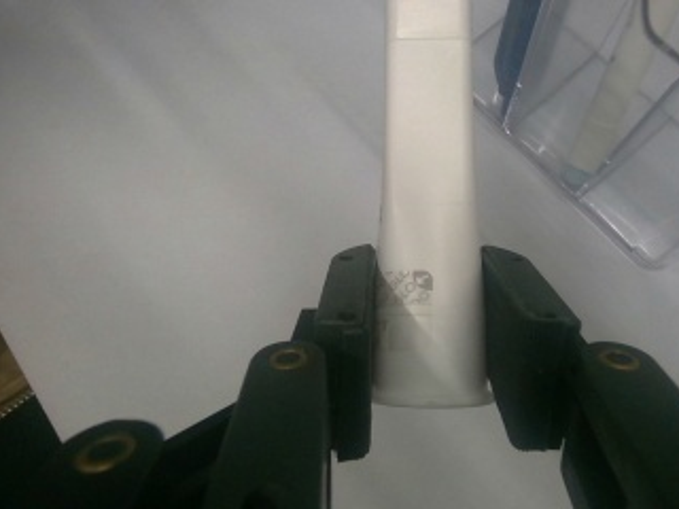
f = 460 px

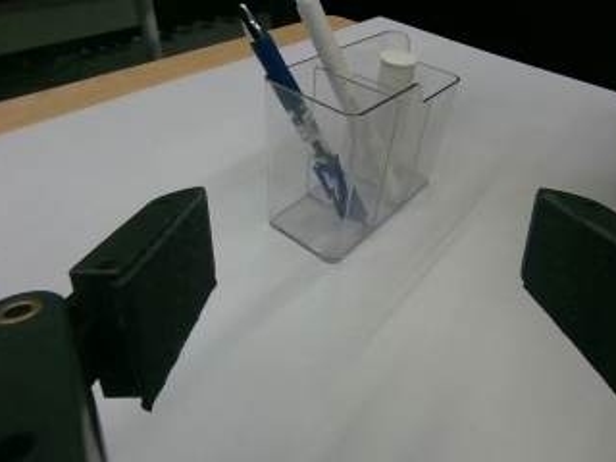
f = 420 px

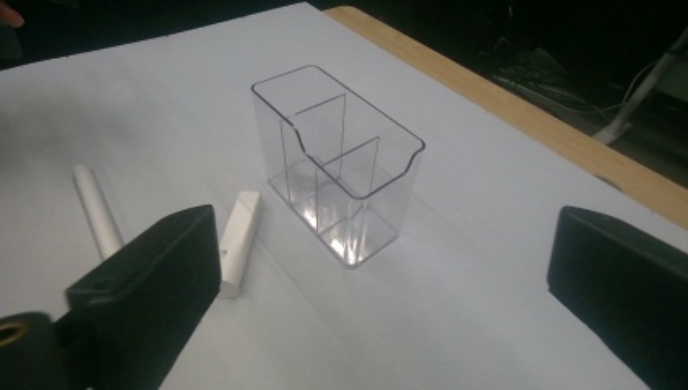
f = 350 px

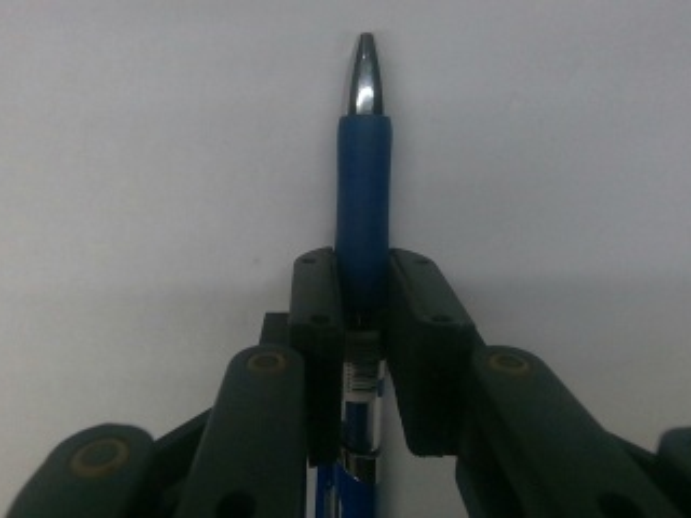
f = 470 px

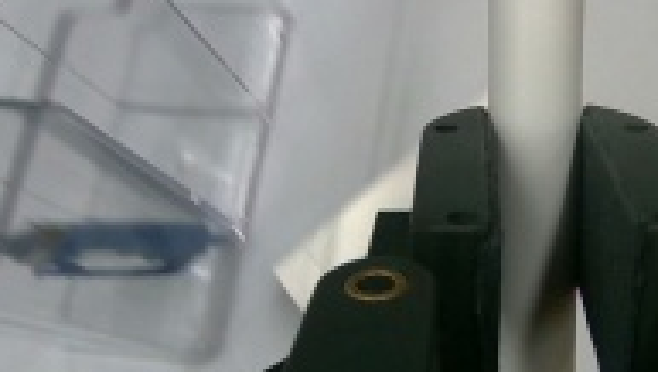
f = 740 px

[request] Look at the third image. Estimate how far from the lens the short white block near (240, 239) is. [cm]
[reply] 26.9cm
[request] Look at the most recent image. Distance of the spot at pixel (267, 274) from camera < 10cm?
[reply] No
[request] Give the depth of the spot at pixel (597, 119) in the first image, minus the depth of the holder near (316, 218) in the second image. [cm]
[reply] -11.9cm
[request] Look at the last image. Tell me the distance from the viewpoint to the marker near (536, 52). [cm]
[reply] 9.1cm
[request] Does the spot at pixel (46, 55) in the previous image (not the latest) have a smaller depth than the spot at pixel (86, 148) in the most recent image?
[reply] Yes
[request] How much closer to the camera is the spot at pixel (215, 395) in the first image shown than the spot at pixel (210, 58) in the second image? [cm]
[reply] 35.1cm
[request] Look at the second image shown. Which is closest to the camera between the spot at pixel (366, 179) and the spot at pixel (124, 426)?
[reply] The spot at pixel (124, 426)
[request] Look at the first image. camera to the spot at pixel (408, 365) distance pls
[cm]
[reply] 8.0cm
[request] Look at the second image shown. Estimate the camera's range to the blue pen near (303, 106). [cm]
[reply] 21.3cm
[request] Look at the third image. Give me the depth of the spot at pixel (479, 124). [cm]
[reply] 42.4cm
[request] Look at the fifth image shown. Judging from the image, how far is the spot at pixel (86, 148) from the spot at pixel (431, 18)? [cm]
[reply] 13.2cm
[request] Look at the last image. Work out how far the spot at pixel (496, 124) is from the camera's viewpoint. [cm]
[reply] 9.7cm
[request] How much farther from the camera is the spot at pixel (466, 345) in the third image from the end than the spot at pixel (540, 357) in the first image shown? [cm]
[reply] 18.1cm
